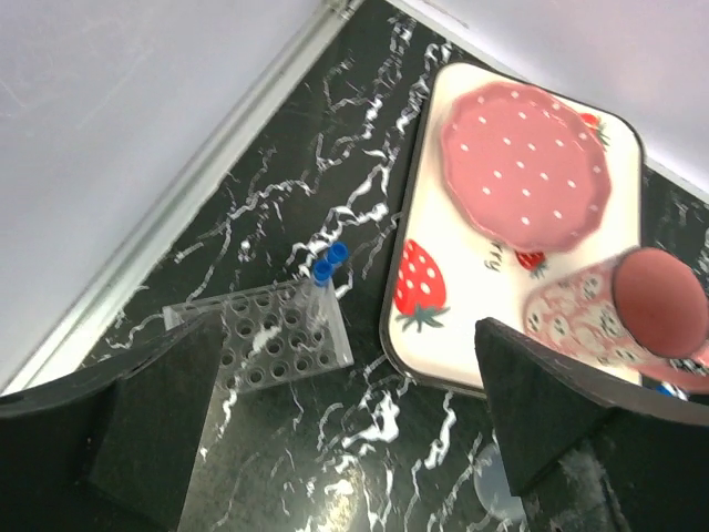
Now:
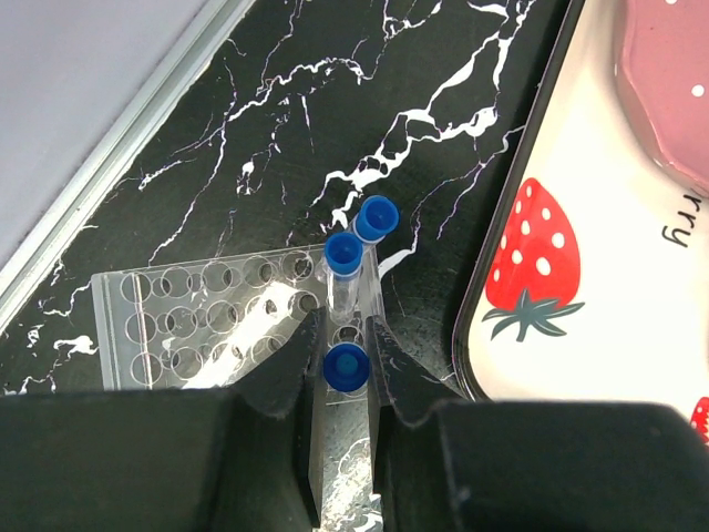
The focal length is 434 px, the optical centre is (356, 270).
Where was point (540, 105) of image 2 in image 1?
[408, 201]
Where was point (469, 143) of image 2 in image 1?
[374, 224]
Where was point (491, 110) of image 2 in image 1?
[383, 204]
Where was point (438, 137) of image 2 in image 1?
[356, 222]
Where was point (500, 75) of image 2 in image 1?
[386, 187]
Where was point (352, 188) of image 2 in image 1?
[310, 253]
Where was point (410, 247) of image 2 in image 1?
[348, 284]
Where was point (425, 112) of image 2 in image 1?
[347, 208]
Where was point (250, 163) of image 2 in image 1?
[246, 241]
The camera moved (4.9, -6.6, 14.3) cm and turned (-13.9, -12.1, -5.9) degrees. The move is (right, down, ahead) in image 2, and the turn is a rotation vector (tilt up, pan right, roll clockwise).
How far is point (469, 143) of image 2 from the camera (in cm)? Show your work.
In image 1: (374, 224)
Lens distortion: small
Without the rotation = (374, 224) rotated by (13.9, 12.1, 5.9) degrees = (483, 116)
Shift in y = 116 − 143 = -27 px
Pixels from centre = 116 − 270 = -154 px
Depth = (focal length × move down − pixels from centre × move ahead) / shift = (434 × (-6.6) − (-154) × 14.3) / (-27) = (-2864.4 − (-2202.2)) / (-27) = -662.2 / (-27) = 24.5 cm
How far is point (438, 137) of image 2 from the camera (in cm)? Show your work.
In image 1: (356, 222)
Lens distortion: small
Without the rotation = (356, 222) rotated by (13.9, 12.1, 5.9) degrees = (463, 113)
Shift in x = 463 − 438 = 25 px
Pixels from centre = 463 − 356 = 107 px
Depth = (focal length × move right − pixels from centre × move ahead) / shift = (434 × 4.9 − 107 × 14.3) / 25 = (2126.6 − 1530.1) / 25 = 596.5 / 25 = 23.9 cm
